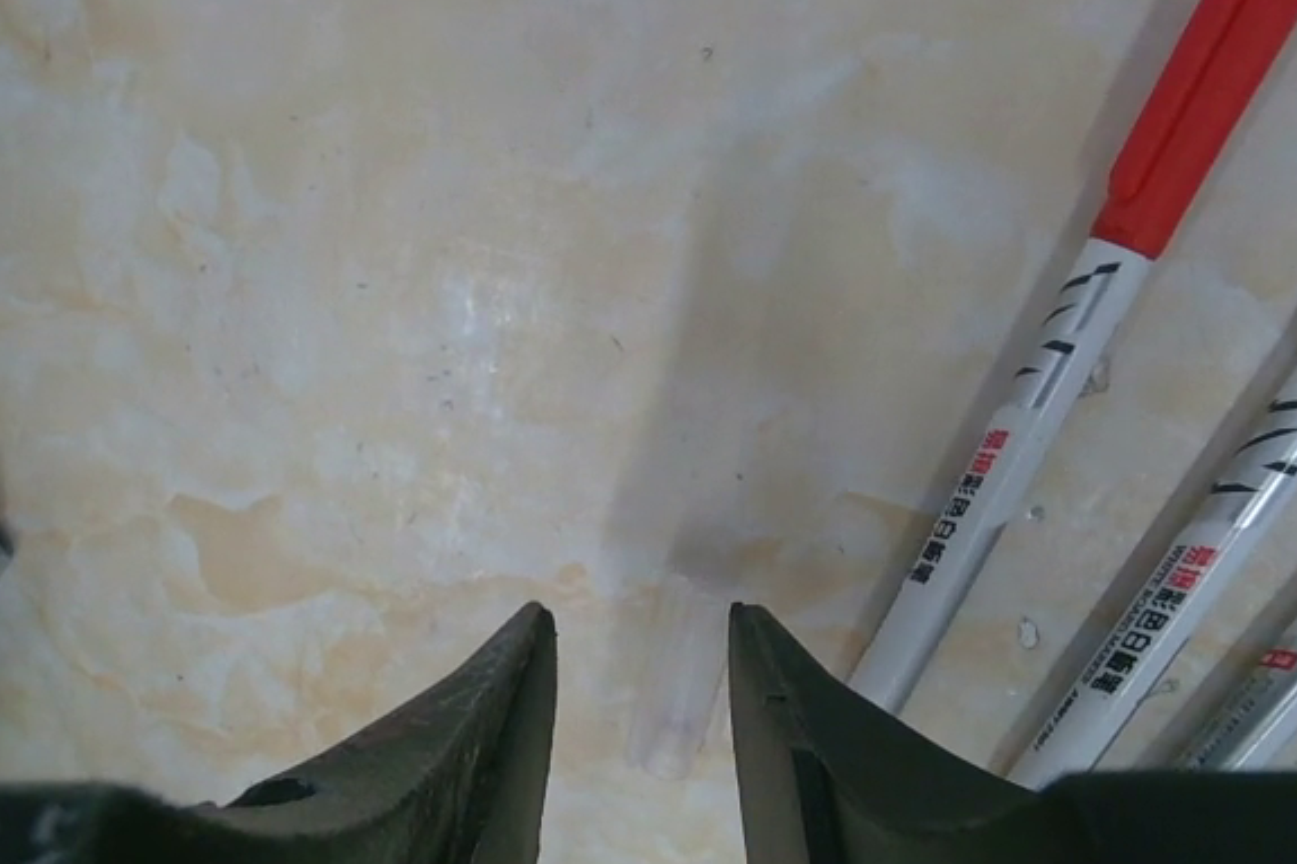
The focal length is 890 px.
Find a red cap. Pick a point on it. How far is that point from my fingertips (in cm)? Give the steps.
Where the fingertips would meet: at (645, 619), depth ≈ 14.9 cm
Red cap: at (1246, 16), depth ≈ 11.8 cm
Ahead = object depth - fingertip depth = 11.8 - 14.9 = -3.1 cm
Right of the fingertips ≈ 8.2 cm
Down from the fingertips ≈ -8.5 cm
Distance = √(ahead² + right² + down²) = √((-3.1)² + 8.2² + (-8.5)²) = 12.2 cm
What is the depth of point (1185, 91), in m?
0.12
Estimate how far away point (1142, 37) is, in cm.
13.1
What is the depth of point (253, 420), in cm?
18.8
